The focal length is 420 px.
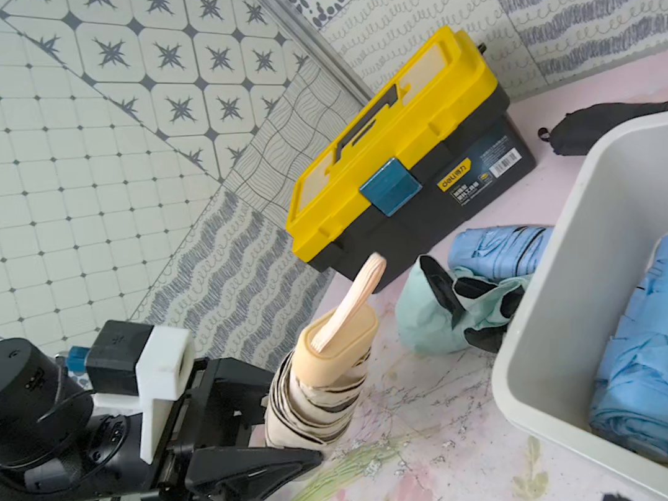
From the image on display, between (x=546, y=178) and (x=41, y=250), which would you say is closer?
(x=546, y=178)

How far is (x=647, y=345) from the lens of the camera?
0.21m

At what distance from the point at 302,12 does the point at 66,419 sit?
2.562 ft

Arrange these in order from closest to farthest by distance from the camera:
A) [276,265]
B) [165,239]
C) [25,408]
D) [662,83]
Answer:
[25,408] < [662,83] < [165,239] < [276,265]

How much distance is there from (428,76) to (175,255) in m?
0.51

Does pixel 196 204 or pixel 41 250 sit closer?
pixel 41 250

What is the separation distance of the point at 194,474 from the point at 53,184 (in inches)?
23.00

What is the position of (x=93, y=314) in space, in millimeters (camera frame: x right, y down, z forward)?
(-358, 97, 740)

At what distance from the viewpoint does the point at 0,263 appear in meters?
0.69

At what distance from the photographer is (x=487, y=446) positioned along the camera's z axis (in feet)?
1.24

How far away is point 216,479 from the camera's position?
0.28 meters

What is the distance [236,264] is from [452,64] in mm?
524

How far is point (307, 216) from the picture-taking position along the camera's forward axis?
611mm

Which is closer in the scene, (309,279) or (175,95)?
(175,95)

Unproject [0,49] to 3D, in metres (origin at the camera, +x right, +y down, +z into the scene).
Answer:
(-0.437, -0.249, 0.704)

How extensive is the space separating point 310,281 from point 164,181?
303 millimetres

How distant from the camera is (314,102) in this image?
0.92 meters

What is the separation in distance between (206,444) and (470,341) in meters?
0.26

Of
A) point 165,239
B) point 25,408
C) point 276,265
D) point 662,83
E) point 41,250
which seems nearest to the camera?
point 25,408

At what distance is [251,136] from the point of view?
2.810 ft

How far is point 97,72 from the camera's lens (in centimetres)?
75.4

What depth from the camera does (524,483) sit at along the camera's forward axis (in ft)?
1.08

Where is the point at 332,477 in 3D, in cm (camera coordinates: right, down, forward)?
(0.1, 28.0, 54.5)
